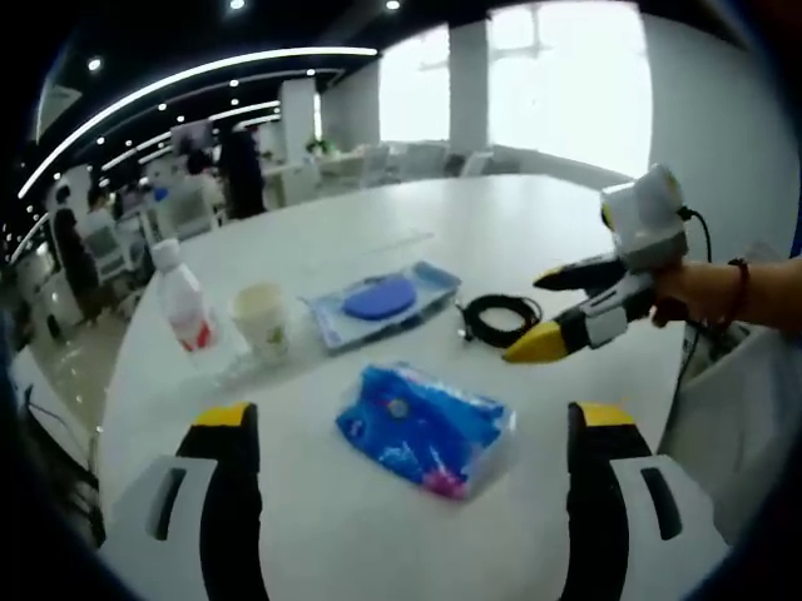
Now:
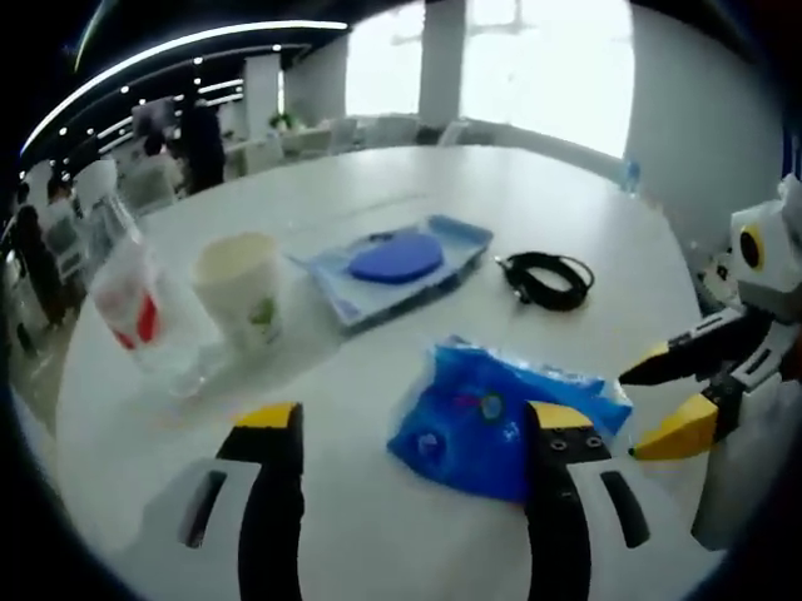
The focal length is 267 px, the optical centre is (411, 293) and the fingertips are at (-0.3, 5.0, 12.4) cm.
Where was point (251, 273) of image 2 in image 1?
[268, 311]
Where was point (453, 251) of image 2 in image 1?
[426, 293]
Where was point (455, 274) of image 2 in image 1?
[416, 315]
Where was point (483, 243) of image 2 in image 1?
[451, 288]
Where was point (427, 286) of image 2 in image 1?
[393, 323]
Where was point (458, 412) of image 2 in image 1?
[378, 410]
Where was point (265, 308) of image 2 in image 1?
[276, 334]
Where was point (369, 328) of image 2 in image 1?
[348, 351]
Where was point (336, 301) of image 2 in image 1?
[327, 331]
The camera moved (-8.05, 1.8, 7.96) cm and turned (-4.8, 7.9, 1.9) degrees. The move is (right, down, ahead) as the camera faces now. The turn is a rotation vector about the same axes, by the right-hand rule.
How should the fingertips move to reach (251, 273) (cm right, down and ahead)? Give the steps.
Same point in image 1: (268, 311)
Lens distortion: too large to triangulate
Estimated depth: about 14.1 cm
Right of the camera: about -9.8 cm
Down from the camera: about -1.2 cm
From the fingertips = (right, down, depth) - fingertips = (-9.8, -1.2, 14.1) - (-0.3, 5.0, 12.4) = (-9.5, -6.2, 1.7) cm
Between the fingers? no
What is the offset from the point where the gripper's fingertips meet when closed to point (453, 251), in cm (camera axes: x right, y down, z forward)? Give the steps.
Same point in image 1: (426, 293)
Lens distortion: small
With the camera's turn undone = (426, 293) rotated by (4.8, -7.9, -1.9) degrees = (389, 271)
Disparity in x = 389 - 453 = -64 px
Pixels from centre = 389 - 411 = -22 px
Depth = (focal length * move right - pixels from centre * move ahead) / disparity = (267 * (-8.05) - (-22) * 7.96) / (-64) = (-2149.35 - (-175.12)) / (-64) = -1974.23 / (-64) = 30.8 cm
Right of the camera = (x - centre x) * depth / focal length = (453 - 411) * 30.8 / 267 = 4.8 cm
Down from the camera = (y - centre y) * depth / focal length = (251 - 293) * 30.8 / 267 = -4.8 cm
From the fingertips = (right, down, depth) - fingertips = (4.8, -4.8, 30.8) - (-0.3, 5.0, 12.4) = (5.1, -9.8, 18.4) cm
Between the fingers? no
